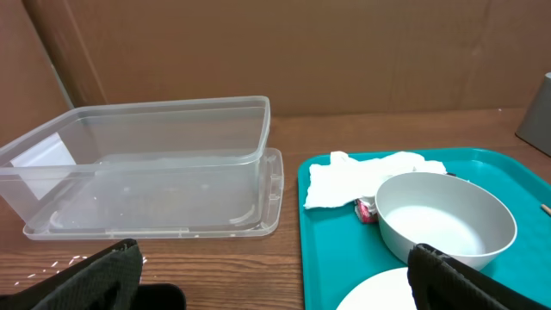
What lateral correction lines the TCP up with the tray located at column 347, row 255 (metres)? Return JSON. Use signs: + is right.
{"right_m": 0.073}

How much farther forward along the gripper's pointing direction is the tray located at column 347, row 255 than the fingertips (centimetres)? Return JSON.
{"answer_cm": 14.3}

